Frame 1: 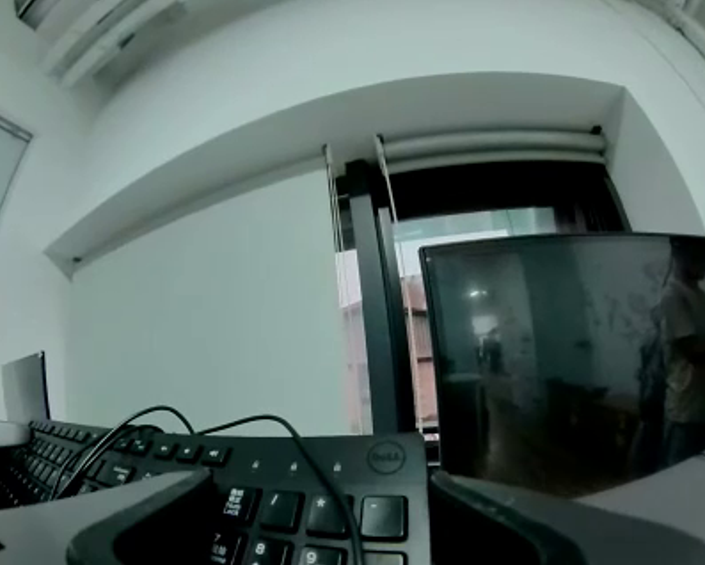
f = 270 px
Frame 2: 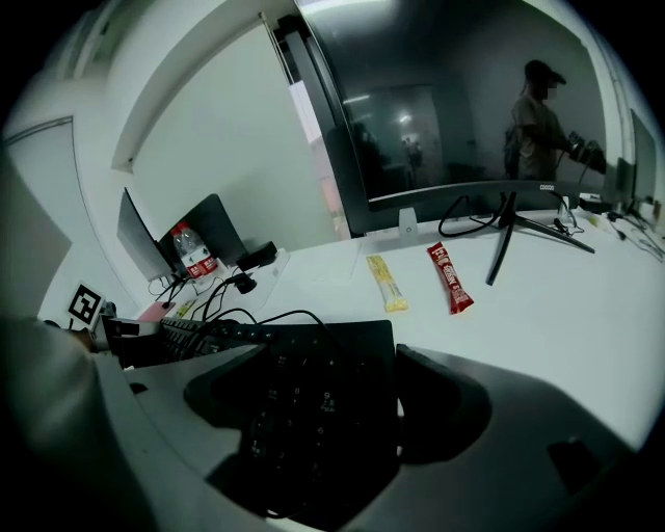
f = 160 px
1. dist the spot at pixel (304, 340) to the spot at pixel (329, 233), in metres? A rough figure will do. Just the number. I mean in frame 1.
0.26
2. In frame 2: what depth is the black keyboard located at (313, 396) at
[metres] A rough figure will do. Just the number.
0.08
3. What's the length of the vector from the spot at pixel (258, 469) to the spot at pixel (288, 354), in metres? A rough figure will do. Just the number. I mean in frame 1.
0.51
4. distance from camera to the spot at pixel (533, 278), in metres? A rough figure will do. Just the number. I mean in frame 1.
0.17
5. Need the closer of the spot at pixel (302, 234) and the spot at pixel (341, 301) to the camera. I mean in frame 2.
spot at pixel (341, 301)
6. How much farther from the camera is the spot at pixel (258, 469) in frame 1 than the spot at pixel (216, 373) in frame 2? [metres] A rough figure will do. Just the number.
0.03
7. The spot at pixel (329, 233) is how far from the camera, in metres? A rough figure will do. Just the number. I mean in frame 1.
0.66
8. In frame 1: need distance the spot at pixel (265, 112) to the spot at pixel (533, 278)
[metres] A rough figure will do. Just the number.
0.71
